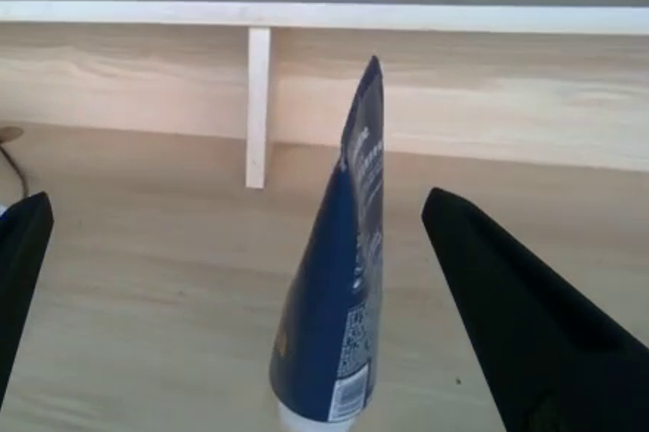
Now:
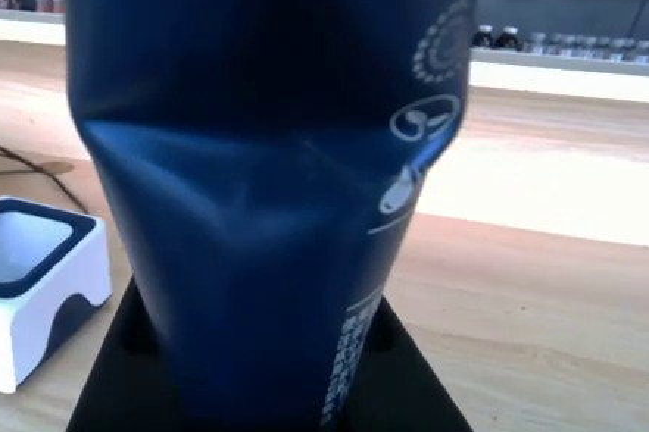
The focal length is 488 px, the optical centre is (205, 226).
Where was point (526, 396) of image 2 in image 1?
[403, 342]
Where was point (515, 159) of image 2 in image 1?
[445, 92]
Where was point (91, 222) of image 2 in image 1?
out of view
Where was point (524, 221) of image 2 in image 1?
[460, 153]
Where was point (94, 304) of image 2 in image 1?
hidden
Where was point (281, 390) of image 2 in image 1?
moved
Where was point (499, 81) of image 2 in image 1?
[401, 22]
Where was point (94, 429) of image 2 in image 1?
on the gripper
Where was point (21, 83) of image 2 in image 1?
out of view
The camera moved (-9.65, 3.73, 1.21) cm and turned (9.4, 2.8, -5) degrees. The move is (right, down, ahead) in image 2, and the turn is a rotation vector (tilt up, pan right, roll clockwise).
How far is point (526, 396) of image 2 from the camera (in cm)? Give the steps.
Match in image 1: (403, 342)
Lens distortion: small
With the camera's turn undone = (403, 342) rotated by (-9.4, -2.8, 5) degrees = (371, 445)
Shift in x = 371 - 526 = -155 px
Pixels from centre = 371 - 205 = 166 px
Depth = (focal length * move right - pixels from centre * move ahead) / shift = (488 * (-9.65) - 166 * 1.21) / (-155) = (-4709.2 - 200.86) / (-155) = -4910.06 / (-155) = 31.7 cm
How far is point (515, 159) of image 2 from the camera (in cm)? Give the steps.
Match in image 1: (445, 92)
Lens distortion: small
With the camera's turn undone = (445, 92) rotated by (-9.4, -2.8, 5) degrees = (417, 196)
Shift in x = 417 - 515 = -98 px
Pixels from centre = 417 - 205 = 212 px
Depth = (focal length * move right - pixels from centre * move ahead) / shift = (488 * (-9.65) - 212 * 1.21) / (-98) = (-4709.2 - 256.52) / (-98) = -4965.72 / (-98) = 50.7 cm
